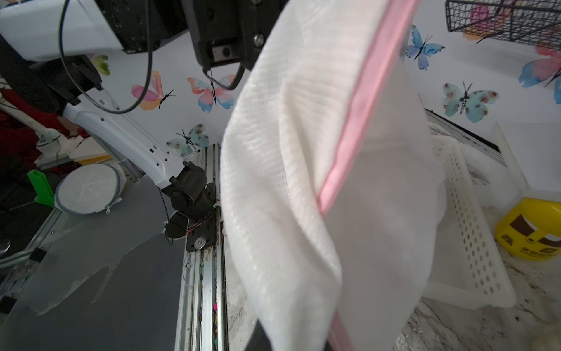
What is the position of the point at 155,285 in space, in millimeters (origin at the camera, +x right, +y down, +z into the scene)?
(-282, 229, 435)

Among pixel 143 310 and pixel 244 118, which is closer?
pixel 244 118

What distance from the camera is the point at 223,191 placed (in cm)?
7.6

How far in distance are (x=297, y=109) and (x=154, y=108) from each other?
726mm

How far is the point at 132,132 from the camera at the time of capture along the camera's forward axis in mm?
363

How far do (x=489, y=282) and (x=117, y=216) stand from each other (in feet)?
2.844

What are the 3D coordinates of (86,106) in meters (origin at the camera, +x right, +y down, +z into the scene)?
(-0.317, -0.102, 0.317)

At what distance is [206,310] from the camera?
0.384m

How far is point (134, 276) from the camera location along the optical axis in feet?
1.506

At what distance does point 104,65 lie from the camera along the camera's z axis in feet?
1.774

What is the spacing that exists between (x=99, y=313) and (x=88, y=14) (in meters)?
0.515

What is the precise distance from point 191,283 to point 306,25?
48.8 centimetres

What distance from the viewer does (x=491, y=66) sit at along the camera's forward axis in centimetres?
49.3

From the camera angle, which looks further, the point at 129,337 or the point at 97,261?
the point at 97,261

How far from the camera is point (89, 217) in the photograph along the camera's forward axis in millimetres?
622

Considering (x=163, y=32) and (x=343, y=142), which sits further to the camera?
(x=163, y=32)

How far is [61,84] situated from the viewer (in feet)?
0.965
